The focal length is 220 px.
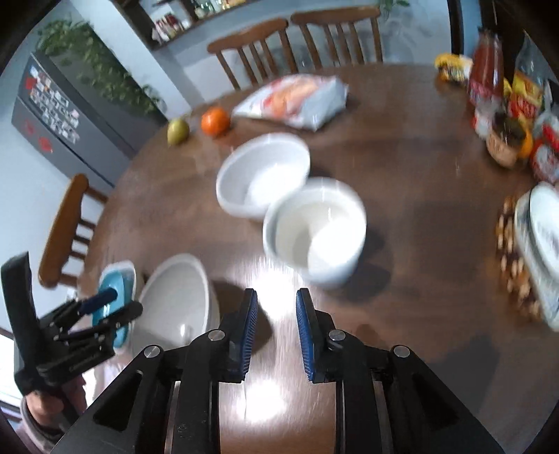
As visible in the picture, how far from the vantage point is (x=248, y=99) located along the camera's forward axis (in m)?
0.408

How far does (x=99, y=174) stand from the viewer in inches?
42.86

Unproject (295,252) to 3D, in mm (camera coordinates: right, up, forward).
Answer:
(17, -13, 210)

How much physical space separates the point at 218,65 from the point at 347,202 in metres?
1.413

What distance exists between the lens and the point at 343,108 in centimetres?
31.0

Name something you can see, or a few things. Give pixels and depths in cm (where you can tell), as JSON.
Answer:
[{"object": "deep white bowl", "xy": [314, 230], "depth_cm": 21.9}, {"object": "beaded trivet", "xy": [512, 265]}, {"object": "medium white bowl", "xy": [262, 174], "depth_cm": 28.1}]

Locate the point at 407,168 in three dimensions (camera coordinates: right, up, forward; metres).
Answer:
(0.161, 0.088, 0.222)

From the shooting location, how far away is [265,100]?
1.082 feet

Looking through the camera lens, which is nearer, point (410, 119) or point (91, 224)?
point (410, 119)

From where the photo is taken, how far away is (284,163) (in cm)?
26.4

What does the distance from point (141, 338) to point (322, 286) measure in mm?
213

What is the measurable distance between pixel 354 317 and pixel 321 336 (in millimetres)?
117

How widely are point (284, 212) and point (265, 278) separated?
0.077 meters

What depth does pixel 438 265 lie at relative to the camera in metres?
0.167

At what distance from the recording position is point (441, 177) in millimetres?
200

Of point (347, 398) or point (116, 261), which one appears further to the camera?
point (116, 261)

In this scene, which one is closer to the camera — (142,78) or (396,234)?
(396,234)

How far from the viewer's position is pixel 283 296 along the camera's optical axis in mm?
211
